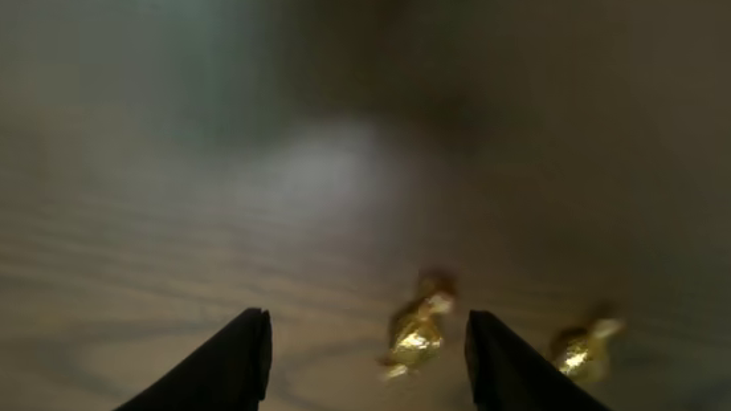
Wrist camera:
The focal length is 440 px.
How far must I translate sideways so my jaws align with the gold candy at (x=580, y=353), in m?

0.095 meters to the right

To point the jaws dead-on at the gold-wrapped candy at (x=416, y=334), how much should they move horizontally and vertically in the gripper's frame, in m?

0.017 meters to the right and 0.074 meters down

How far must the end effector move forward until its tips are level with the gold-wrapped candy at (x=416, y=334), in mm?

about 60 millimeters

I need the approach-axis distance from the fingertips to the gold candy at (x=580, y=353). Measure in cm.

about 6.7 centimeters

